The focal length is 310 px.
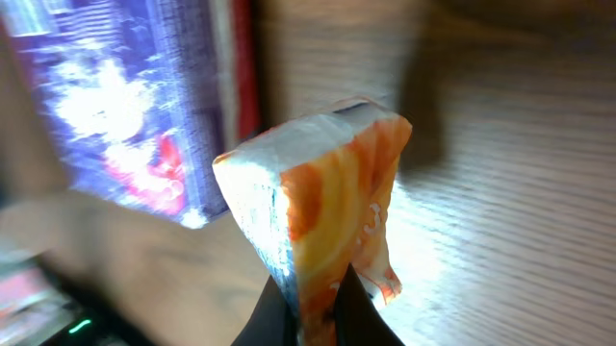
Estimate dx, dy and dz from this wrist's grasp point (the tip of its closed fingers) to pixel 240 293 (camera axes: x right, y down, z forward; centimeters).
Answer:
(-5.3, 6.5, 16.0)

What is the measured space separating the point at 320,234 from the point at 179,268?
26.8 cm

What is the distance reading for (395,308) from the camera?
0.17 metres

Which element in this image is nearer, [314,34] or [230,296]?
[314,34]

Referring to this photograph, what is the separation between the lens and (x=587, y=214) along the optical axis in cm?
11.1

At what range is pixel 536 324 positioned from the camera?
136mm

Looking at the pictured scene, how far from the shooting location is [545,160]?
111 mm

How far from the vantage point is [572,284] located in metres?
0.12

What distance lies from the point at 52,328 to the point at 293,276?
0.56 m

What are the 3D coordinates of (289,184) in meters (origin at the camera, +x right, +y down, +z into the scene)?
(-0.003, 0.002, 0.062)

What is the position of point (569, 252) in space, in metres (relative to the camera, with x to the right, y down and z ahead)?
(0.102, 0.031, 0.119)

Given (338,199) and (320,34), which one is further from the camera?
(320,34)

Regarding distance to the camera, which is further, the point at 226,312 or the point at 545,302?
the point at 226,312

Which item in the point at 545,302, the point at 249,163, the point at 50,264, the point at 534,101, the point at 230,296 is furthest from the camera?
the point at 50,264

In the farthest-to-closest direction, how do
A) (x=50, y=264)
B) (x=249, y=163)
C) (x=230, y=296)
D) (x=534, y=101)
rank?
(x=50, y=264) > (x=230, y=296) > (x=534, y=101) > (x=249, y=163)

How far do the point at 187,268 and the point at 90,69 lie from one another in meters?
0.20

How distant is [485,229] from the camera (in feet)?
0.43

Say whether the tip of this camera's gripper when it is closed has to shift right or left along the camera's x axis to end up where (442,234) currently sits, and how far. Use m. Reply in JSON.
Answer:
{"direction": "right", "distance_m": 0.063}

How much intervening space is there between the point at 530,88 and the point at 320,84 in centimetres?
8.2

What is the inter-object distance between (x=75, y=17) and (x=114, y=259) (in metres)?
0.33

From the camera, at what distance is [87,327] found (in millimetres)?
447

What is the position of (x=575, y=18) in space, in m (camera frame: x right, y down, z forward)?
(0.082, -0.046, 0.094)

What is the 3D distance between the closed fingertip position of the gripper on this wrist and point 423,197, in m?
0.07

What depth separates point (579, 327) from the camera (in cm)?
12.7

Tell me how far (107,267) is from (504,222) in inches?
17.31

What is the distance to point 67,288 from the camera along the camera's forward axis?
0.51m

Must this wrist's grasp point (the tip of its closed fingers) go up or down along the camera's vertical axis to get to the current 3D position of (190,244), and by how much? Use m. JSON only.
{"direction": "down", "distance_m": 0.027}
